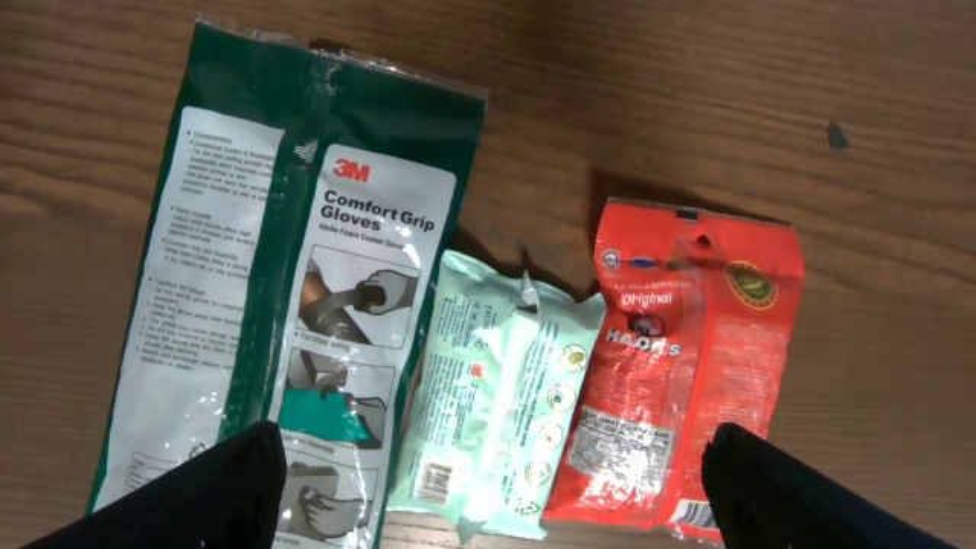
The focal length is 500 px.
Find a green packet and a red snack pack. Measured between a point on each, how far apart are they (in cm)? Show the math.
Green packet: at (513, 333), depth: about 22.5 cm
Red snack pack: at (699, 269), depth: about 23.2 cm
Gap in the image plane: about 9.2 cm
Depth gap = 23.2 - 22.5 = 0.7 cm
Straight-line distance = sqrt(gap in the image plane^2 + depth gap^2) = sqrt(9.2^2 + 0.7^2) = 9.2 cm
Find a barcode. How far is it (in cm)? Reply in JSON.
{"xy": [435, 479], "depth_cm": 23.0}
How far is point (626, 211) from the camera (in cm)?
23.2
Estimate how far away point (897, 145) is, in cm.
26.8
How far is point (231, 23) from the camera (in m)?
0.232
